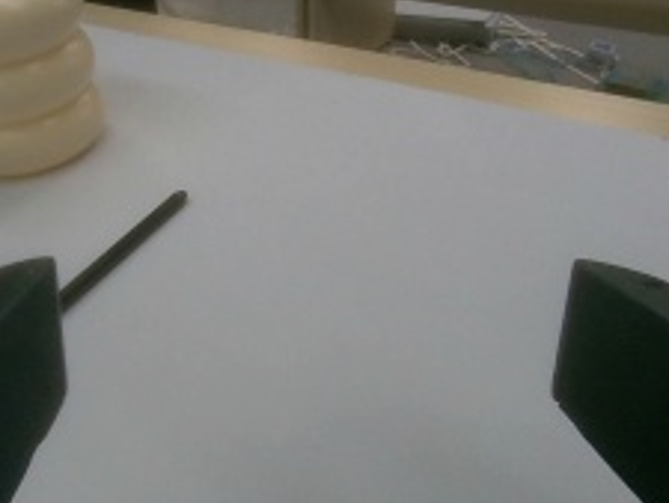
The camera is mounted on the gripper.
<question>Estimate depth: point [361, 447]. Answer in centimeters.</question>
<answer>Depth: 22 cm.</answer>
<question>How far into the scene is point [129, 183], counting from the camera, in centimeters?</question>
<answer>About 35 cm.</answer>
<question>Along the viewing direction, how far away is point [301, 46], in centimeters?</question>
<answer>It's 58 cm away.</answer>
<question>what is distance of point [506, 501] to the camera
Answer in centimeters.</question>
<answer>The camera is 21 cm from point [506, 501].</answer>
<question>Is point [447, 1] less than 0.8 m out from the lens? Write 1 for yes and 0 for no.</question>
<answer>0</answer>
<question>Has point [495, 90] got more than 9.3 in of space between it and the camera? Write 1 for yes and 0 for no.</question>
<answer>1</answer>
